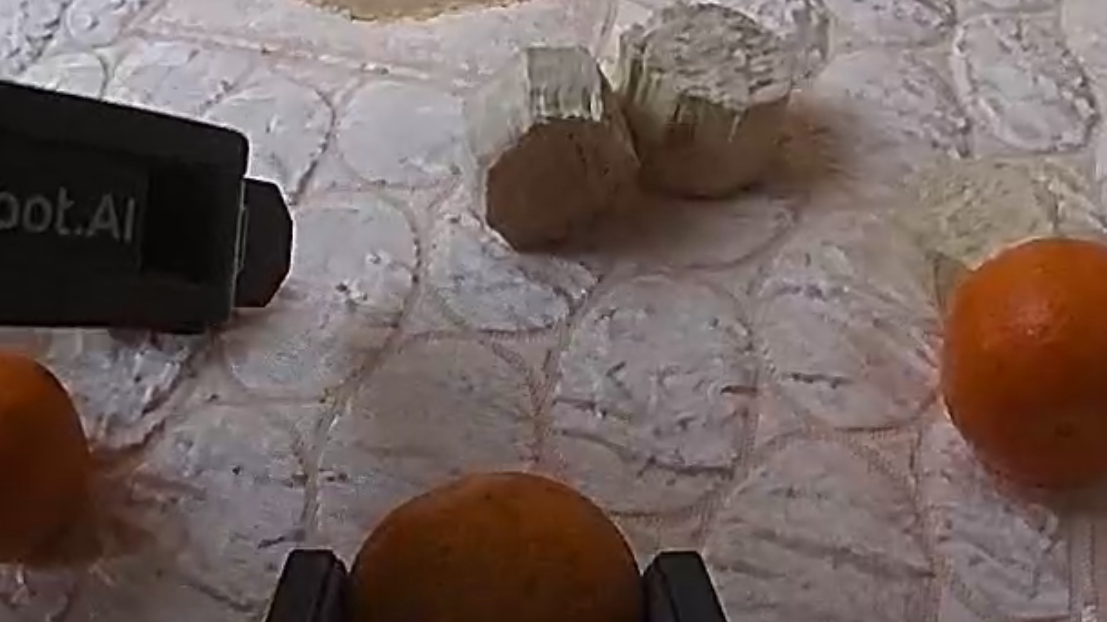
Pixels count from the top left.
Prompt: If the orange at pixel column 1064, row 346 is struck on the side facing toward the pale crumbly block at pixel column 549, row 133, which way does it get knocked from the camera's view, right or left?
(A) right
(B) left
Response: (A) right

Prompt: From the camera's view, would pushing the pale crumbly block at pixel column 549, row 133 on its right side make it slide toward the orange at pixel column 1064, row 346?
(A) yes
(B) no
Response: (B) no

